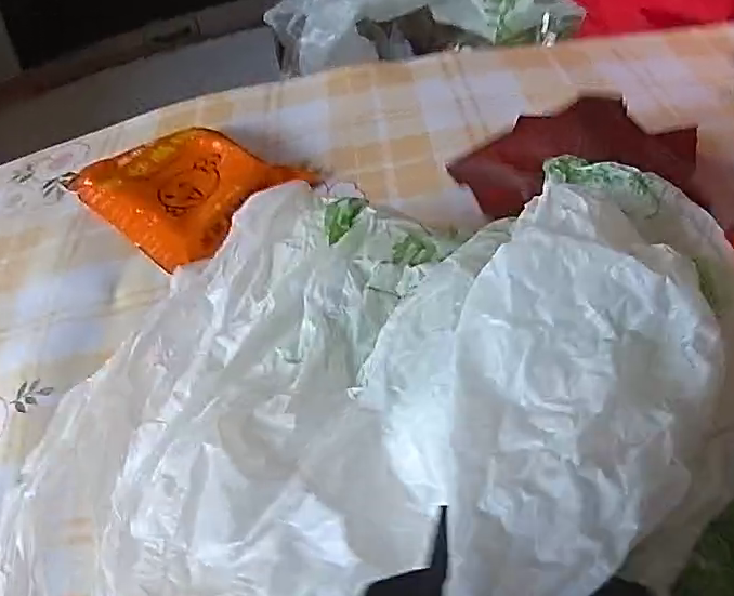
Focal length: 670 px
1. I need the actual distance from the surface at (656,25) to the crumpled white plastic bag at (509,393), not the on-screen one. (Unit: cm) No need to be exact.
41 cm
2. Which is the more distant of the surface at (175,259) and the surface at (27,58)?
The surface at (27,58)
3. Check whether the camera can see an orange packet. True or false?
True
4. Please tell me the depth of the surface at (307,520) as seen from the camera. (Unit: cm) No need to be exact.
13 cm
